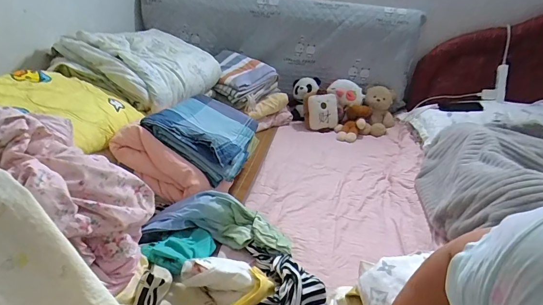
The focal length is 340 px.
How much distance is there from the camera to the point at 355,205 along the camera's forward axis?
1126 millimetres

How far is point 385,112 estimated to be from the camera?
5.961ft

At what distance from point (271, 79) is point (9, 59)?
3.281 feet

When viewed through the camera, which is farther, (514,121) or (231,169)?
(514,121)

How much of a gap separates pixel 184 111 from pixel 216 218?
392 millimetres

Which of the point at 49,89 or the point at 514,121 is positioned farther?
the point at 514,121

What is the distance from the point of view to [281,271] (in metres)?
0.710

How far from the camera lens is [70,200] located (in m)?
0.511

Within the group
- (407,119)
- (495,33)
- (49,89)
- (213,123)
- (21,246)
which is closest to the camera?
(21,246)

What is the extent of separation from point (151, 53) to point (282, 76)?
91.6 cm

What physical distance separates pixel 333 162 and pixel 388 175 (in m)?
0.221

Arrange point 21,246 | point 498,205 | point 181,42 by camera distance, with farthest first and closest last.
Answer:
point 181,42 > point 498,205 > point 21,246

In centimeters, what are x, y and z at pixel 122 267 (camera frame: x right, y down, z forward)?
(-25.9, 20.0, 58.9)

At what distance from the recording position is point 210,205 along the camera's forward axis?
87.8 cm

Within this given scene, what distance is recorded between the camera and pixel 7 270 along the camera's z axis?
439 mm

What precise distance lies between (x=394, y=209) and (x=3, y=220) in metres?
1.024

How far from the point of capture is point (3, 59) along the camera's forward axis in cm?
116.1

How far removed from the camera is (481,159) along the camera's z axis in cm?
96.8

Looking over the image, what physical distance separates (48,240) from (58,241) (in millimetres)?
12

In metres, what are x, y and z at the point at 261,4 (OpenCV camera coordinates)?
(-0.048, -0.728, 1.662)

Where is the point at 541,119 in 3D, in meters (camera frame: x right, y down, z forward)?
(1.192, -0.145, 1.496)

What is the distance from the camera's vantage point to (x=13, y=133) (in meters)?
0.547

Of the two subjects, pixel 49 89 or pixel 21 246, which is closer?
pixel 21 246
